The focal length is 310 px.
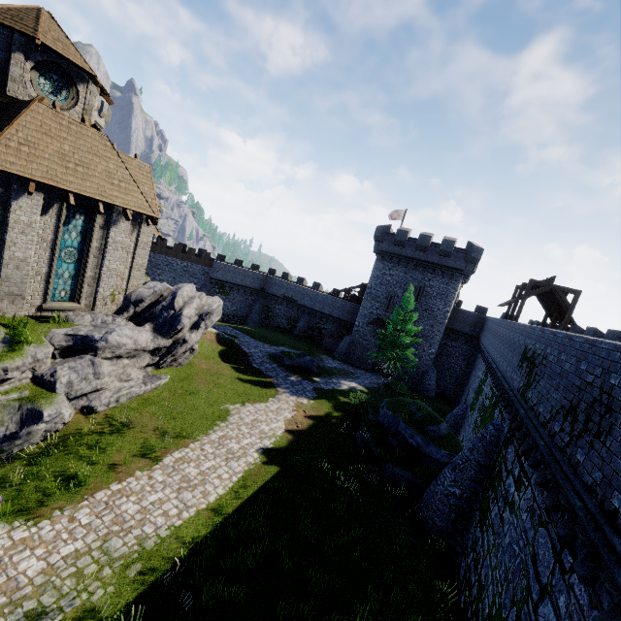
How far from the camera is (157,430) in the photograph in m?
15.0

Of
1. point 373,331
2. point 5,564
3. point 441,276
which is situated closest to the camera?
point 5,564

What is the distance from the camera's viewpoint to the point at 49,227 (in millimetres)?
13609

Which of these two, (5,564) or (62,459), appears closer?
(5,564)

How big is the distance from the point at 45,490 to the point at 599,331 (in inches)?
1065

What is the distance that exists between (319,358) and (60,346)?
842 inches

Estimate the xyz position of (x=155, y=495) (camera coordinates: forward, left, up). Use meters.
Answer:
(11.66, 5.81, -6.94)

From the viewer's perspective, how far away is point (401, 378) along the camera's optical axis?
119ft

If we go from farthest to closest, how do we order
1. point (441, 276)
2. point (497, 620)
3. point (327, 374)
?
point (441, 276), point (327, 374), point (497, 620)

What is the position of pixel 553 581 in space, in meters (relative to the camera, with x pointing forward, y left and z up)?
(5.97, -4.68, -5.22)

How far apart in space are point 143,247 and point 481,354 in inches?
1199

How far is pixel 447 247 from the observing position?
33.4 meters

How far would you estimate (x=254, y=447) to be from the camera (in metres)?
16.2

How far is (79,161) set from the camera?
1412 cm

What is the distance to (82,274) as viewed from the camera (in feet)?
50.5

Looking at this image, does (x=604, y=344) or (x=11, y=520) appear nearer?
(x=604, y=344)

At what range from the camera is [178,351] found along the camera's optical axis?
19188 mm

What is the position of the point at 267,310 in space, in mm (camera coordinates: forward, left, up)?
(48938, 6805, -76)

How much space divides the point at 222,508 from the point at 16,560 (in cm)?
580

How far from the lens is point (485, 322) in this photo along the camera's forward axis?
33.3m

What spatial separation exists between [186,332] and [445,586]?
1755cm

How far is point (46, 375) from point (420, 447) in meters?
18.4

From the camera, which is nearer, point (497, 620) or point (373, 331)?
point (497, 620)
